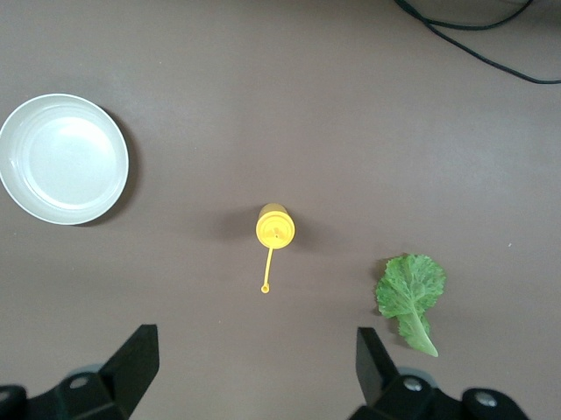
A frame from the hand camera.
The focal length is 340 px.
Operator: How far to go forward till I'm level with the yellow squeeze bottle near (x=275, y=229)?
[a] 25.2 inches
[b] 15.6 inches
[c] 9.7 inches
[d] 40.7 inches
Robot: c
